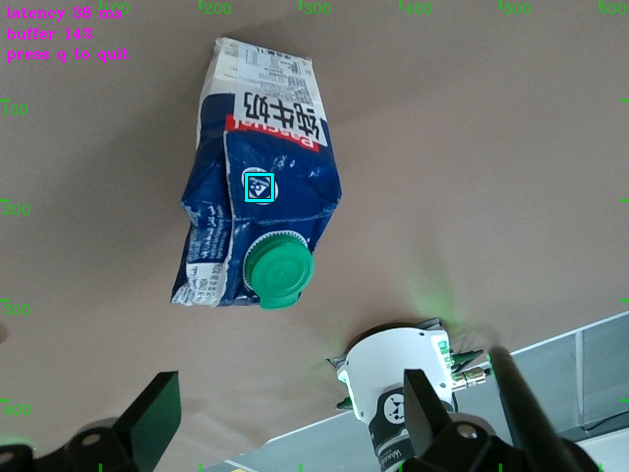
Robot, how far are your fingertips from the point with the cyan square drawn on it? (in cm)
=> 8.2 cm
